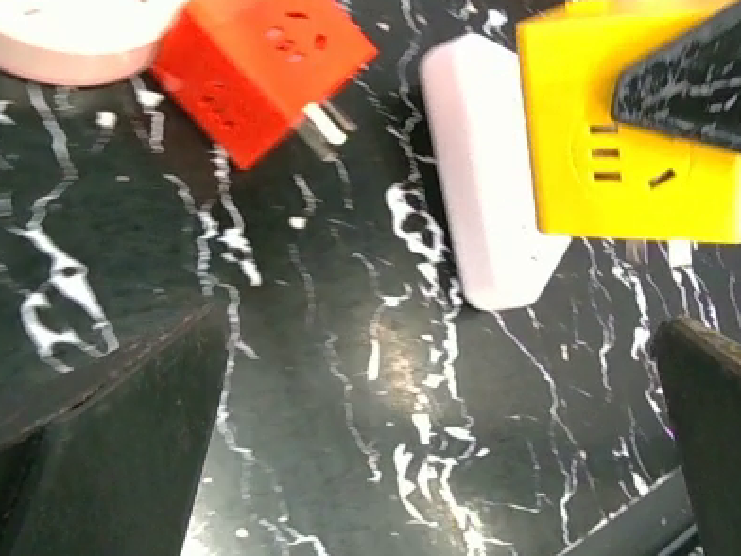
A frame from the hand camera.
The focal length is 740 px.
Is the tool tip left of the yellow cube socket adapter located at x=613, y=180? (yes/no) Yes
How far from the camera would you say the yellow cube socket adapter located at x=613, y=180 is? No need to be exact. Around 190 millimeters
Camera distance of the white plug located at x=509, y=258? No need to be exact. Around 355 millimeters
